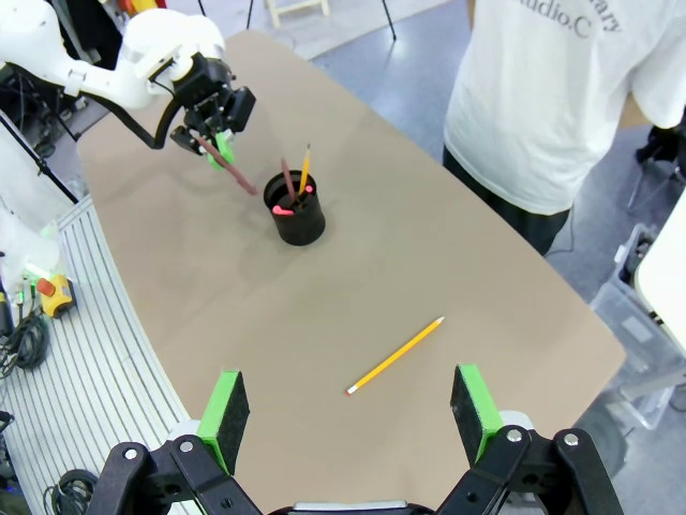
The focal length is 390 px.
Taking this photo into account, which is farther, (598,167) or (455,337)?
(598,167)

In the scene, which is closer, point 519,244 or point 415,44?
point 519,244

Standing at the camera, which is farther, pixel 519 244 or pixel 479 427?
pixel 519 244

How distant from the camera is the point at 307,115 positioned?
76.8 centimetres

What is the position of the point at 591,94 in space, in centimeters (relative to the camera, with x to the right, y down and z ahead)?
(36.6, -25.5, 45.2)

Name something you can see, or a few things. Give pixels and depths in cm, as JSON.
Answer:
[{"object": "yellow-orange pencil", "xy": [304, 173], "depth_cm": 56.9}]

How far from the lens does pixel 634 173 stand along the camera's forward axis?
169.6 centimetres

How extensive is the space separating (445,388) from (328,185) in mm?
399

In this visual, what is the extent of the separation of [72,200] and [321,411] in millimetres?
1275

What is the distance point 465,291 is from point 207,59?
0.513 m

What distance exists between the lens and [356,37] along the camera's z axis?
2338 mm

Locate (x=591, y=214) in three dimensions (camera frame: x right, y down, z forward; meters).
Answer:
(1.206, -0.261, 1.619)

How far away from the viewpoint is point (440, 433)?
497 millimetres

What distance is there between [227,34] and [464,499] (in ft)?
10.198

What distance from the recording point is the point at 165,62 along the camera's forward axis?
0.437 metres

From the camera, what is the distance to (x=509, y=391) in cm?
50.9

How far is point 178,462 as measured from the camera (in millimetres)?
90

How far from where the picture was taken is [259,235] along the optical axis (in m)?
0.658
